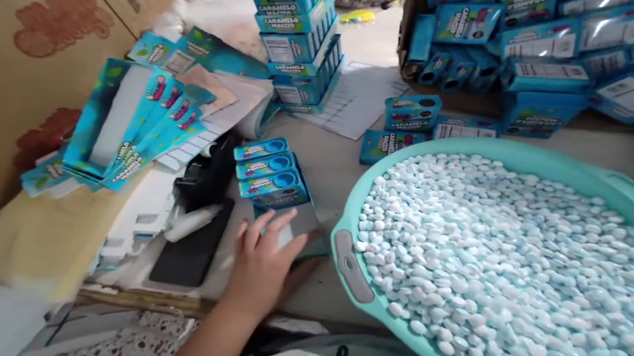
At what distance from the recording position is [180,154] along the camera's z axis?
44.7 centimetres

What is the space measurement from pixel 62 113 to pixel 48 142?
0.243 ft

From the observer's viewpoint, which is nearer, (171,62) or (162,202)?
(162,202)

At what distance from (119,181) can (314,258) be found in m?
0.310

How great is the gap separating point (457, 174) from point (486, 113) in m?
0.197

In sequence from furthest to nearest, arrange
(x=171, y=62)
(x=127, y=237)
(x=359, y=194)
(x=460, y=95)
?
(x=171, y=62) → (x=460, y=95) → (x=127, y=237) → (x=359, y=194)

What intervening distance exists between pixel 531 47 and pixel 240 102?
48.9 cm

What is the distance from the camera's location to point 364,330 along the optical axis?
369 millimetres

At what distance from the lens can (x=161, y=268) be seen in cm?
43.2

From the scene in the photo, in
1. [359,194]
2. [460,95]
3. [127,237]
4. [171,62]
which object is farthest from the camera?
[171,62]

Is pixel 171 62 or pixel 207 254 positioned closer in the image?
pixel 207 254

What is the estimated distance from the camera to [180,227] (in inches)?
16.74

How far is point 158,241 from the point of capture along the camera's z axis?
1.470 feet

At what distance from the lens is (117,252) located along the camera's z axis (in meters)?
0.412

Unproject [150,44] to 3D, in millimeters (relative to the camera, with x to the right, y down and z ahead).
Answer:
(-343, -365, 526)

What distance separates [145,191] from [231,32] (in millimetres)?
447

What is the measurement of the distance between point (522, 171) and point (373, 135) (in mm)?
210

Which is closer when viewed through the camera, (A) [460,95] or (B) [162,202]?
(B) [162,202]

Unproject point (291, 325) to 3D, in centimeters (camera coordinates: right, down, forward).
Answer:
(-3.1, 22.6, 36.8)

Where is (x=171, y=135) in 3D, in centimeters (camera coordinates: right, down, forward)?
(-23.4, -9.2, 44.1)

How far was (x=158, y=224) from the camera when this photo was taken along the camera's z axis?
1.369 ft

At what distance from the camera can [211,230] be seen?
44.4cm

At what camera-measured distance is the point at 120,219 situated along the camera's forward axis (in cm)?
41.2
